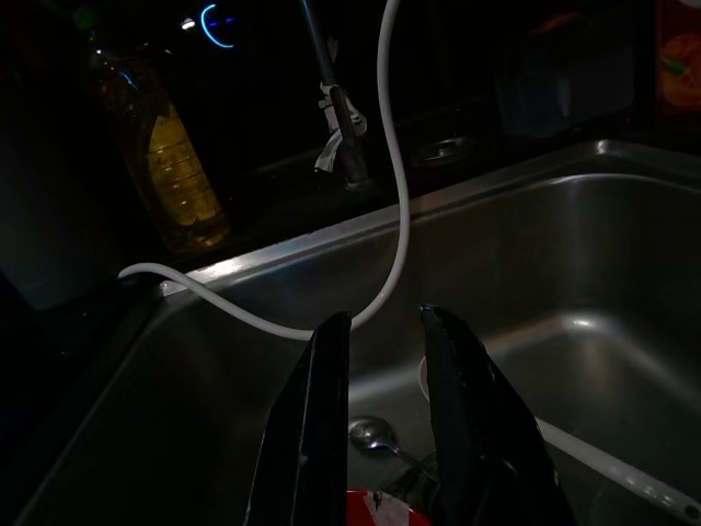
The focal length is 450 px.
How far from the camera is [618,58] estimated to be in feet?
1.453

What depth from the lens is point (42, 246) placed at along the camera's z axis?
43.8 cm

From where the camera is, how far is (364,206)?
480 mm

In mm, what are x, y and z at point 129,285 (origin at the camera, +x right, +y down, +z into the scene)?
(-237, 31, 472)

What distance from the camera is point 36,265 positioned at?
0.442 meters

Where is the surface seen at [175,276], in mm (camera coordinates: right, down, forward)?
(-185, 21, 467)

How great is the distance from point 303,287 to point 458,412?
0.415m

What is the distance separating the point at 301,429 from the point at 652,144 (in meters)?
0.452

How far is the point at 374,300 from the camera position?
0.461 metres

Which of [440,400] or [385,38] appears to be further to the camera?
[385,38]

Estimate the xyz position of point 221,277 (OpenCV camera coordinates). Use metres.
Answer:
(-0.138, 0.023, 0.475)

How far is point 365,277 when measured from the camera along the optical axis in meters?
0.484

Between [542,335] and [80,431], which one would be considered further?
[542,335]

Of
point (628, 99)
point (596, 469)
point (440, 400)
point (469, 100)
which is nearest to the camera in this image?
point (440, 400)

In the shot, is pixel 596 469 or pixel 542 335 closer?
pixel 596 469

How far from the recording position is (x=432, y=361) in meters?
0.097

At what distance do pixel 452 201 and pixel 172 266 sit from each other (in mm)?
316

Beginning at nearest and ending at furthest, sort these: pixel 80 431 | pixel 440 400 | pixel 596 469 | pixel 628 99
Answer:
1. pixel 440 400
2. pixel 80 431
3. pixel 596 469
4. pixel 628 99

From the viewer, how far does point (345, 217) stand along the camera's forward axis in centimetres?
48.1

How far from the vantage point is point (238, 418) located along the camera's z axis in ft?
1.599

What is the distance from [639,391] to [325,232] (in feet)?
1.120

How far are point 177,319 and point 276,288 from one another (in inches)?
4.14

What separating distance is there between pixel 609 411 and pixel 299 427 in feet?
1.426
